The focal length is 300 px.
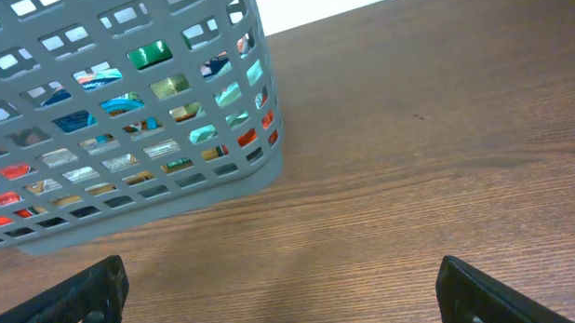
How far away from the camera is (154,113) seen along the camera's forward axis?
0.684 ft

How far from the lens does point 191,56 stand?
7.21 inches

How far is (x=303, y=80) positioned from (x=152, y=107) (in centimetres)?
26.9

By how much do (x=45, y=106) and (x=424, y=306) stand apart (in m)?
0.281

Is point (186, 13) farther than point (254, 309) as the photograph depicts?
No

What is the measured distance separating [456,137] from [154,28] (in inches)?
10.57

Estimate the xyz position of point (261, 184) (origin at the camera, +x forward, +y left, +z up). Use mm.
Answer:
(306, 26, -24)

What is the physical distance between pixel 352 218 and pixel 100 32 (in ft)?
0.722

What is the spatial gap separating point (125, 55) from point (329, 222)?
195 millimetres

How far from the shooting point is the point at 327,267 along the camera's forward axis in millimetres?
235

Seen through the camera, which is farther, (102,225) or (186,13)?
(102,225)

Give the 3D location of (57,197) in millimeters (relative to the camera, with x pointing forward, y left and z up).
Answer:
(262, 204, -32)

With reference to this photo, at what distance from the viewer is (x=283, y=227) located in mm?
271

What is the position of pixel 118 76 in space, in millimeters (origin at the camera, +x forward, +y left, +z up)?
(205, 117, 58)

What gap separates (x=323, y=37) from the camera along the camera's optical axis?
512mm

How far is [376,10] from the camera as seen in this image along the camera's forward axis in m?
0.525

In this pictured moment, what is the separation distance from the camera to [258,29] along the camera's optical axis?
221 millimetres

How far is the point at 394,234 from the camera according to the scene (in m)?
0.239

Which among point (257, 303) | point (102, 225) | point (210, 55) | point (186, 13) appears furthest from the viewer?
point (102, 225)

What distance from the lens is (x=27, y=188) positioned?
0.846ft

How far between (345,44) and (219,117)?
0.325 meters

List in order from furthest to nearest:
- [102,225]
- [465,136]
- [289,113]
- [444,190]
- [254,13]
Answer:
[289,113] → [102,225] → [465,136] → [444,190] → [254,13]

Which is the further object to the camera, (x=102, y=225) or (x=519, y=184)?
(x=102, y=225)
